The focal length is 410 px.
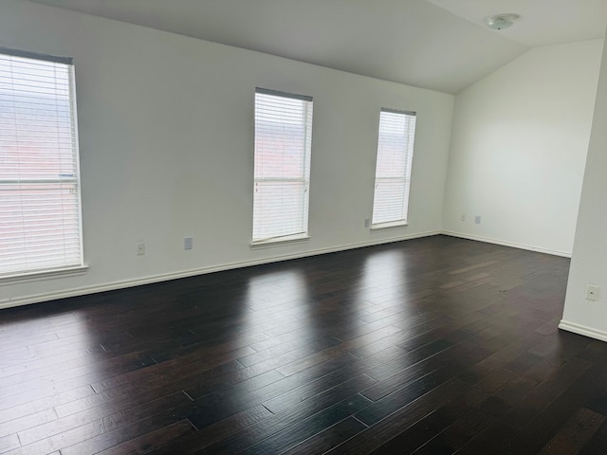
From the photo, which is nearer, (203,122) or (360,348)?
(360,348)

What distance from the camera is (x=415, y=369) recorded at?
2.47 metres

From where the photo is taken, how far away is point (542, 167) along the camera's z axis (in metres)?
5.74

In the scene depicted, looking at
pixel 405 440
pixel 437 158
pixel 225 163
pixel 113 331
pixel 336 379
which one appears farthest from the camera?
pixel 437 158

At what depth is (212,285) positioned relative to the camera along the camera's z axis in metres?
3.83

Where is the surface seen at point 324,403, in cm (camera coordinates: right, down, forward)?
(11, 89, 209)

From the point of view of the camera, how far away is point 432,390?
7.38 feet

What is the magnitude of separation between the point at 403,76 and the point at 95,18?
3.72 m

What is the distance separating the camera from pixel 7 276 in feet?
10.2

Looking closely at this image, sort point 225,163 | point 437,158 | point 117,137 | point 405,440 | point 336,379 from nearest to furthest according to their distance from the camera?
1. point 405,440
2. point 336,379
3. point 117,137
4. point 225,163
5. point 437,158

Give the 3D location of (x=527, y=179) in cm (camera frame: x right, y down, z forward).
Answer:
(320, -68, 590)

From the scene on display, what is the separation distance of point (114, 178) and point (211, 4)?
164 centimetres

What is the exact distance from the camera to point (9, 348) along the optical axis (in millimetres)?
2553

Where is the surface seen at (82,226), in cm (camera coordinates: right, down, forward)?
(-181, -1, 338)

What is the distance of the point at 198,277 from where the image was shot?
4.07 meters

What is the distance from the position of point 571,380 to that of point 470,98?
5048 mm

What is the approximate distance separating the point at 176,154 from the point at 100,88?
813mm

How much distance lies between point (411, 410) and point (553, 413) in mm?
720

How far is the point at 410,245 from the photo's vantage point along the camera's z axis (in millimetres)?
5996

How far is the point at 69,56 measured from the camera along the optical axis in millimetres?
3129

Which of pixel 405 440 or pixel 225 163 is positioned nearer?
pixel 405 440

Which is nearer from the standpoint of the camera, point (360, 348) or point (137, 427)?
point (137, 427)

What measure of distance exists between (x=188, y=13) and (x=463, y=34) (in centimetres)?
317
